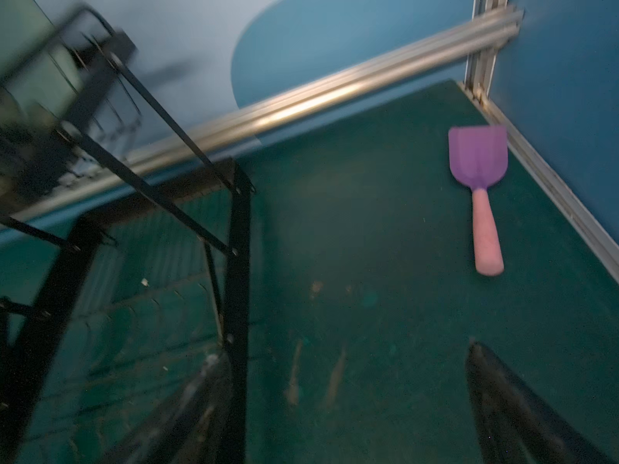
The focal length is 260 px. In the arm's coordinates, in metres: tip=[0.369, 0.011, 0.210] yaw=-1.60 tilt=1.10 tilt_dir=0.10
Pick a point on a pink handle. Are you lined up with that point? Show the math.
Pink handle: at (482, 192)
Where the gripper would land if lowered vertically: (388, 392)
Gap right in the picture ≈ 0.133 m
Gap up in the picture ≈ 0.182 m
Picture right, in the arm's axes = (cos(yaw), sin(yaw)) = (cos(-1.60), sin(-1.60)) = (-0.029, -1.000)
Picture up, in the arm's axes = (-sin(yaw), cos(yaw)) = (1.000, -0.029)
Move = gap right * picture right + gap up * picture up = 0.133 * (-0.029, -1.000) + 0.182 * (1.000, -0.029) = (0.178, -0.138) m
Goal = tip + move = (0.369, 0.011) + (0.178, -0.138) = (0.547, -0.127) m
Distance to move = sqrt(0.178^2 + (-0.138)^2) = 0.225 m
Lined up (within 0.02 m)? 0.225 >= 0.02, so no
